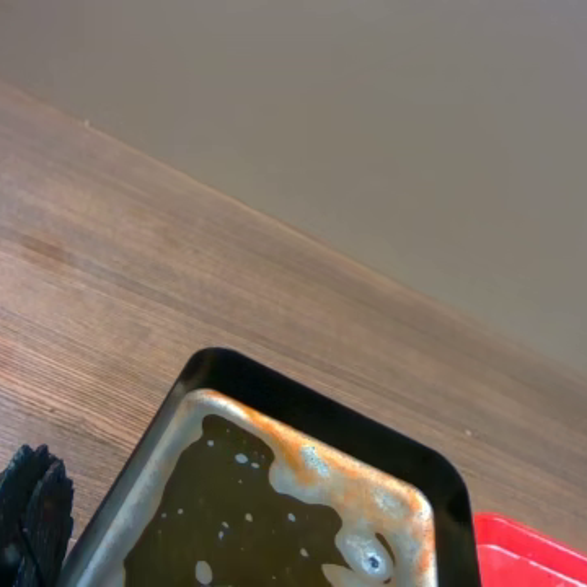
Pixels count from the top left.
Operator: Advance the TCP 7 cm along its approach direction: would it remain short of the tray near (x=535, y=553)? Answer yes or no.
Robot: Yes
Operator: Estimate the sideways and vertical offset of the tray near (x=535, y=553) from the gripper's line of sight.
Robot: Right 13.9 cm, down 24.5 cm
